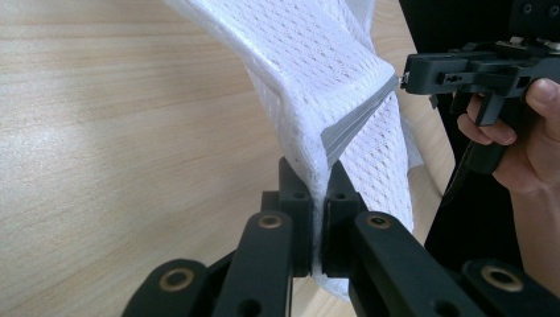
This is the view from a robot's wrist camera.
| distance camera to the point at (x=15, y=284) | 0.079 m |
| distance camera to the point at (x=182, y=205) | 0.118 m |
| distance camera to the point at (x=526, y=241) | 0.281 m |
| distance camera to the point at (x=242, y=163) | 0.146 m |
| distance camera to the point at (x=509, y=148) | 0.243 m |
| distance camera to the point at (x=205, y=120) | 0.134 m |
